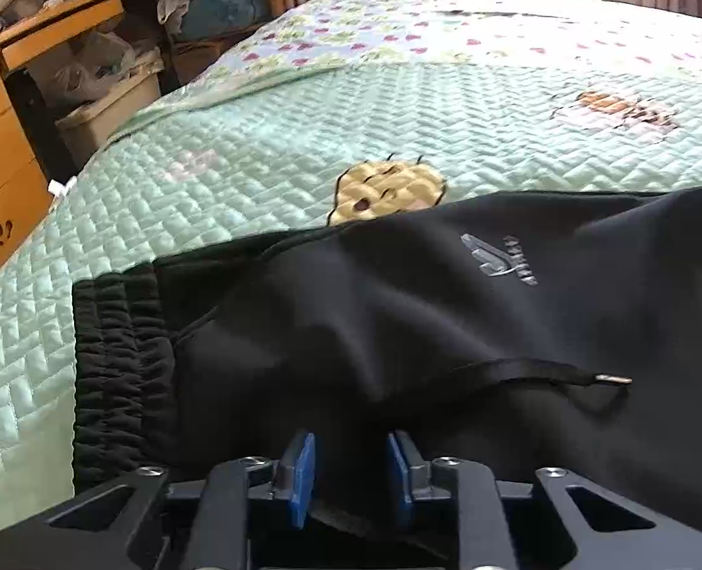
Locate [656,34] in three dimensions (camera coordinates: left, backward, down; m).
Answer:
(-0.608, -0.718, -0.523)

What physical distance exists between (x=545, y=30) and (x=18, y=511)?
90.4 centimetres

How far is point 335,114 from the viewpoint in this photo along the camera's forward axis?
43.9cm

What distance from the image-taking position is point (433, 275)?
0.217m

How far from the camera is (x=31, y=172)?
981 millimetres

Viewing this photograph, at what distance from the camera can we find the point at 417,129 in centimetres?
38.7

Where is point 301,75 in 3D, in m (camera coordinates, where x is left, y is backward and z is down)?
(0.061, -0.555, -0.264)

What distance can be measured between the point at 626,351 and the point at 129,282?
242 mm

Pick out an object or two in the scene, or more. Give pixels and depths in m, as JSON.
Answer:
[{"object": "elastic waistband", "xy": [122, 373], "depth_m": 0.184}, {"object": "drawstring", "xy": [538, 376], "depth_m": 0.166}]

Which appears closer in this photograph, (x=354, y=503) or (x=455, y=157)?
(x=354, y=503)

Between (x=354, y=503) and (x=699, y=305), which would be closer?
(x=354, y=503)

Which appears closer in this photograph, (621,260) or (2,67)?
(621,260)

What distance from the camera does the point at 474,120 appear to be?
0.396 m

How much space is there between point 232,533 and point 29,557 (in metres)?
0.037

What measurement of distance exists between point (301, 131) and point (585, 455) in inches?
13.96

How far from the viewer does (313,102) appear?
0.474 m

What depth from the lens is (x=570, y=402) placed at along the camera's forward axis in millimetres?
164

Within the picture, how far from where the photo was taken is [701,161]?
1.053 feet
